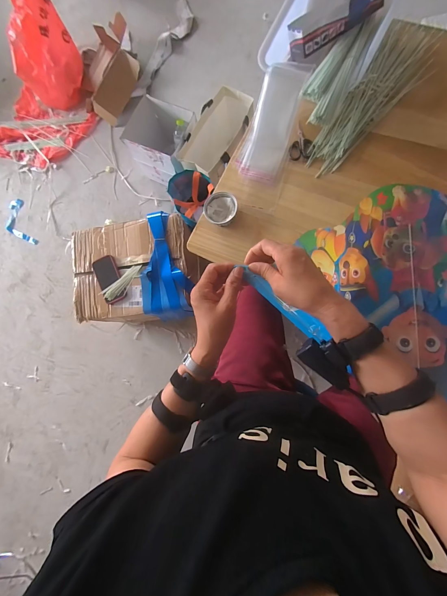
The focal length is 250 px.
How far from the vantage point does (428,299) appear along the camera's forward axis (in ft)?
1.828

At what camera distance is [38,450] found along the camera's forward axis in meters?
1.254

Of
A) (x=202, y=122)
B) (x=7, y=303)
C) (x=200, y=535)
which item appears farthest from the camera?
(x=7, y=303)

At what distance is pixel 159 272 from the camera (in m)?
0.878

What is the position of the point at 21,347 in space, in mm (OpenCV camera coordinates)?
(-1102, 269, 1370)

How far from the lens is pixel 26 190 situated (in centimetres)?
145.0

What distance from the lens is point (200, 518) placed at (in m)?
0.211

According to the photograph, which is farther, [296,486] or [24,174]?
[24,174]

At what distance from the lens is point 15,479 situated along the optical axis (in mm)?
1261

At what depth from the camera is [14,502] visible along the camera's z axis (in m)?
1.250

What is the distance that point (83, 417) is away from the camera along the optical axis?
1.239m

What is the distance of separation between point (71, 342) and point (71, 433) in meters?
0.439

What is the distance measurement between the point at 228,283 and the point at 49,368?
1.351m

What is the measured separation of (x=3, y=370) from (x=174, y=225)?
4.184 ft

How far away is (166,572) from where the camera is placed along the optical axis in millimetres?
178

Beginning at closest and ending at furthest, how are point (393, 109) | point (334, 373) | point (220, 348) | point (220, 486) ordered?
point (220, 486)
point (334, 373)
point (220, 348)
point (393, 109)

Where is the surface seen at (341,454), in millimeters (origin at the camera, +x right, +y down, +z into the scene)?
(160, 211, 339)

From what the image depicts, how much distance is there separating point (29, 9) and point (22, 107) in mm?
459

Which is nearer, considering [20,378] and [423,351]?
[423,351]

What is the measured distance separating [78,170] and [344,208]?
57.40 inches

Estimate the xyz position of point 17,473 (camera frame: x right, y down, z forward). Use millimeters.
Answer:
(-1035, 879, 1264)

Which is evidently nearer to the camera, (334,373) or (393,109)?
(334,373)

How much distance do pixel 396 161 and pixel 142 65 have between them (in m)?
1.543
